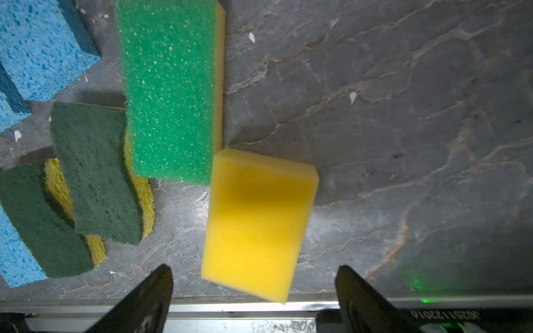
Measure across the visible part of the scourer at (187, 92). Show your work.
Actual span ≈ 6.9 cm
Edge pixels: (125, 92), (222, 92)
Span in pixels = 222 − 125 = 97 px
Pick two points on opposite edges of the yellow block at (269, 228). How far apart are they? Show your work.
Actual span ≈ 6.9 cm
Edge pixels: (208, 214), (304, 236)
Span in pixels = √((304 − 208)² + (236 − 214)²) = 98 px
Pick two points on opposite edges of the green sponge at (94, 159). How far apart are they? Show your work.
Actual span ≈ 11.1 cm
Edge pixels: (84, 104), (108, 238)
Span in pixels = √((108 − 84)² + (238 − 104)²) = 136 px
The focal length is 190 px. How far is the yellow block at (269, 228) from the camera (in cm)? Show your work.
Depth = focal length × actual span ÷ span in pixels = 190 × 6.9 ÷ 98 = 13.4 cm
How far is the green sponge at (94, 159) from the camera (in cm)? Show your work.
Depth = focal length × actual span ÷ span in pixels = 190 × 11.1 ÷ 136 = 15.5 cm
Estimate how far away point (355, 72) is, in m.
0.123
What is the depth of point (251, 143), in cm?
14.8
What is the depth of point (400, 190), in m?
0.135
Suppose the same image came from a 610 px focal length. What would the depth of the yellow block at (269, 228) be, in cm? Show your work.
Depth = focal length × actual span ÷ span in pixels = 610 × 6.9 ÷ 98 = 42.9 cm
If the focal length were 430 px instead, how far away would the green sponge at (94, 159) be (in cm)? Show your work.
Depth = focal length × actual span ÷ span in pixels = 430 × 11.1 ÷ 136 = 35.1 cm
